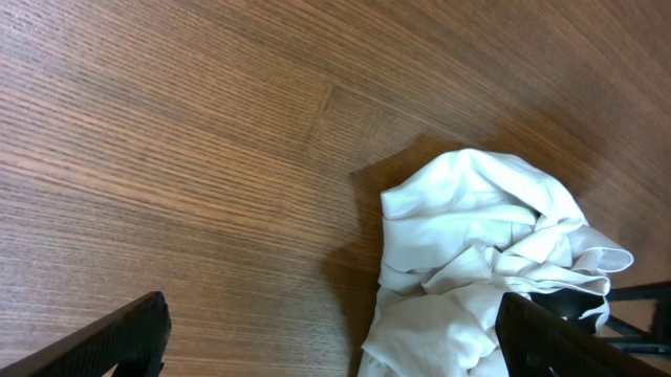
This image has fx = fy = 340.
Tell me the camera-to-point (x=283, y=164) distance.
approximately 195 millimetres
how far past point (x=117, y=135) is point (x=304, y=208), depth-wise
approximately 45 millimetres
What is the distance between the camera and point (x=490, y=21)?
approximately 220 millimetres
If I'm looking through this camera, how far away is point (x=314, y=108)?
approximately 193 millimetres
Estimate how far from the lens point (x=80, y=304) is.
approximately 175 millimetres
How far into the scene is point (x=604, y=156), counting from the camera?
approximately 297 millimetres
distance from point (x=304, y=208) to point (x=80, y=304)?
approximately 127 millimetres
